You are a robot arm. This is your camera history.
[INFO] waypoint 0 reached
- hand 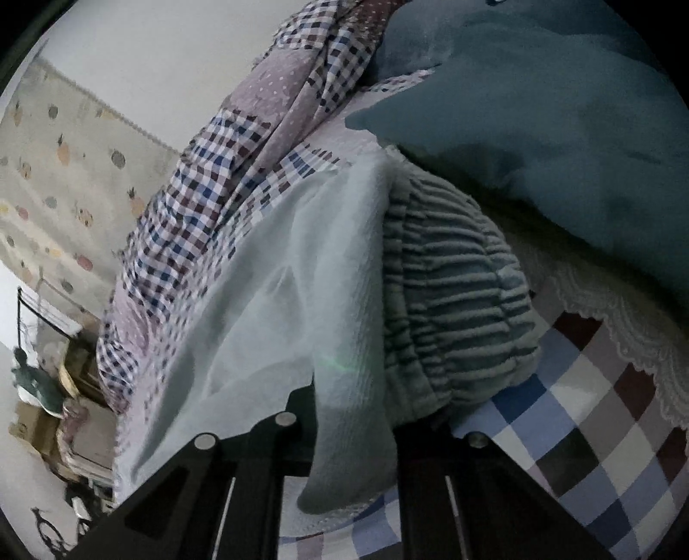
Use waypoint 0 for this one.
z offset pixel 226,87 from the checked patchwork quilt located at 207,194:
0.158 m
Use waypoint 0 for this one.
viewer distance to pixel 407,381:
0.083 m
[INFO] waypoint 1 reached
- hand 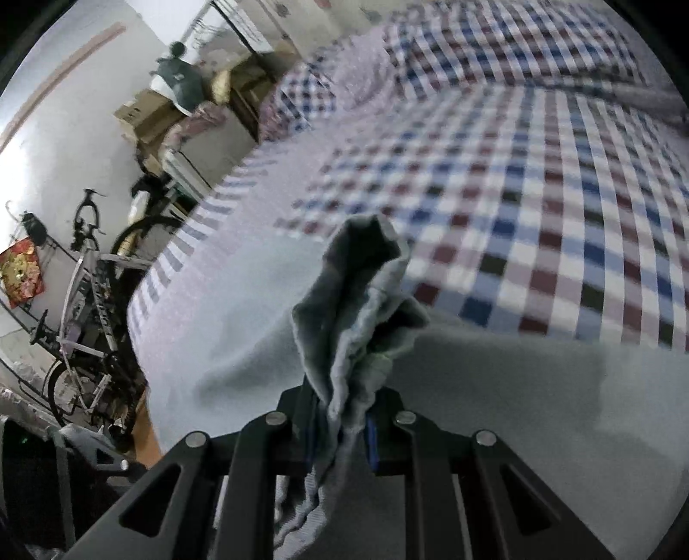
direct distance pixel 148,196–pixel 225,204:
1.086 m
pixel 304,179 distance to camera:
0.480 m
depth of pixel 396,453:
0.064 m
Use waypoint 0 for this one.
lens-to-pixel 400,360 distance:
0.084 m
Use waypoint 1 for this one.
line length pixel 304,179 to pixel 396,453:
0.508 m
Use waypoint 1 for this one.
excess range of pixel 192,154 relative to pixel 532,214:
0.758 m
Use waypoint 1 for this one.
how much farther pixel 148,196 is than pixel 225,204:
0.564 m
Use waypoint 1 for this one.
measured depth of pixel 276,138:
0.784 m
